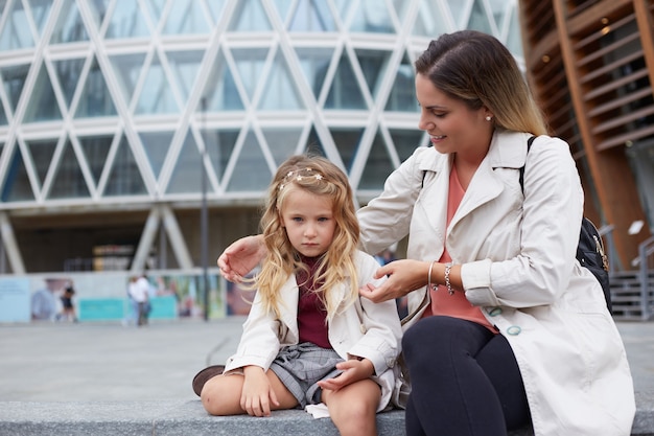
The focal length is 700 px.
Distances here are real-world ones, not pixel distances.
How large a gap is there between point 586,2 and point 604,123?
426 centimetres

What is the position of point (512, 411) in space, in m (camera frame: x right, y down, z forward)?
(0.66, 0.68, 2.46)

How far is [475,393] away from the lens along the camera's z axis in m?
2.25

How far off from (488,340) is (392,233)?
904 millimetres

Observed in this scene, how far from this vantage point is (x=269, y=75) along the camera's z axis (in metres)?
30.5

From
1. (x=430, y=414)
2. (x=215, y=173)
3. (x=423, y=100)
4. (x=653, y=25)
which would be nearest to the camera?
(x=430, y=414)

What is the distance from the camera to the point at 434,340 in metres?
2.39

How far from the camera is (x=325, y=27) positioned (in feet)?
102

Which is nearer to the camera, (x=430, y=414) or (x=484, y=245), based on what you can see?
(x=430, y=414)

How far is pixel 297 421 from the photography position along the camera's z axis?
9.10 feet

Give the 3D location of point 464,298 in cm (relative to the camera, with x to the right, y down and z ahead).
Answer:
(55, 32, 277)

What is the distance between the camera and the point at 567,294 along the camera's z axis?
2.64 m

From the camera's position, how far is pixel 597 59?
2366cm

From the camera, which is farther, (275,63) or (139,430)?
(275,63)

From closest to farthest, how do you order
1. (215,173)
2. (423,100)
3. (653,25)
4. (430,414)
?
(430,414), (423,100), (653,25), (215,173)

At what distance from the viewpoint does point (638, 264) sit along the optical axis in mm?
22141

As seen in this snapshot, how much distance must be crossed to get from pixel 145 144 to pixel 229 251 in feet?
93.0

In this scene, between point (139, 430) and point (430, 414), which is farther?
point (139, 430)

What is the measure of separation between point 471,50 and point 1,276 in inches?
1214

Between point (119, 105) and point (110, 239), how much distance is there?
16.2 meters

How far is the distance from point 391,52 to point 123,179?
13.2 meters

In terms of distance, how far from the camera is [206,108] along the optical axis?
30453 mm

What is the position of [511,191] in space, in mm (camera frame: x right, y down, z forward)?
(713, -101, 2695)
